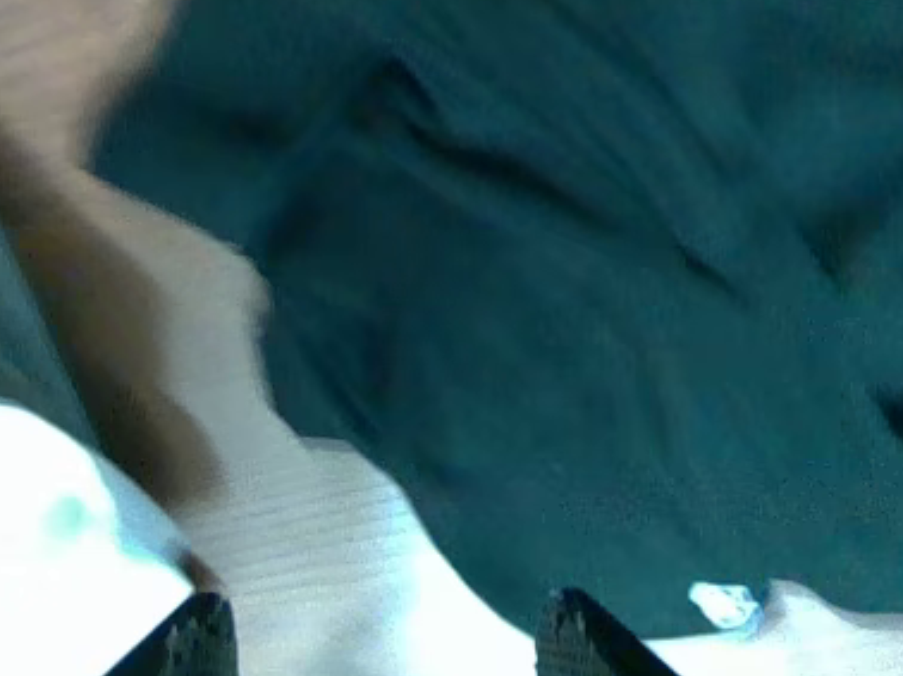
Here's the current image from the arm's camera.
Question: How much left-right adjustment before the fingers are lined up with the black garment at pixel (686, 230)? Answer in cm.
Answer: Right 10.6 centimeters.

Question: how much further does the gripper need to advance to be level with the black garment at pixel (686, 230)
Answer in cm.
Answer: Approx. 19.6 centimeters.

